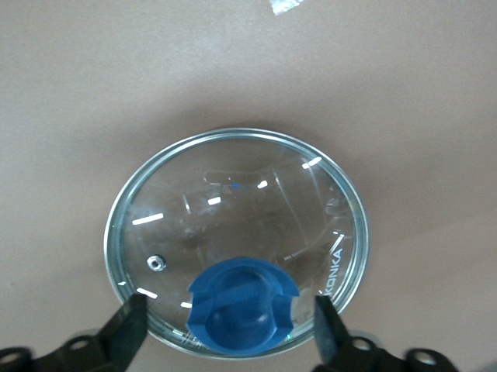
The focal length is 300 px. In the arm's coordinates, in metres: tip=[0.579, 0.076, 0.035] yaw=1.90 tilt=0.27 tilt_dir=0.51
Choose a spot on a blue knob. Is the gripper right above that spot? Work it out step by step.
Blue knob: pixel (242, 294)
Spot straight below the gripper: (232, 302)
Error right in the picture ≈ 0.007 m
Error up in the picture ≈ 0.014 m
Picture right, in the arm's axes = (cos(yaw), sin(yaw)) = (cos(1.90), sin(1.90)) = (-0.323, 0.946)
Picture up, in the arm's axes = (-sin(yaw), cos(yaw)) = (-0.946, -0.323)
Move = error right × picture right + error up × picture up = 0.007 × (-0.323, 0.946) + 0.014 × (-0.946, -0.323) = (-0.016, 0.002) m
New position = tip + move = (0.579, 0.076) + (-0.016, 0.002) = (0.563, 0.078) m
Length of the move = √((-0.016)² + 0.002²) = 0.016 m
Lined up (within 0.02 m)? 0.016 < 0.02, so yes
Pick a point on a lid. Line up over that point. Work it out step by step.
Lid: pixel (225, 194)
Spot straight below the gripper: (232, 302)
Error right in the picture ≈ -0.002 m
Error up in the picture ≈ 0.047 m
Picture right, in the arm's axes = (cos(yaw), sin(yaw)) = (cos(1.90), sin(1.90)) = (-0.323, 0.946)
Picture up, in the arm's axes = (-sin(yaw), cos(yaw)) = (-0.946, -0.323)
Move = error right × picture right + error up × picture up = -0.002 × (-0.323, 0.946) + 0.047 × (-0.946, -0.323) = (-0.044, -0.017) m
New position = tip + move = (0.579, 0.076) + (-0.044, -0.017) = (0.535, 0.059) m
Length of the move = √((-0.044)² + (-0.017)²) = 0.047 m
Lined up before the move (within 0.02 m)? 0.047 ≥ 0.02, so no
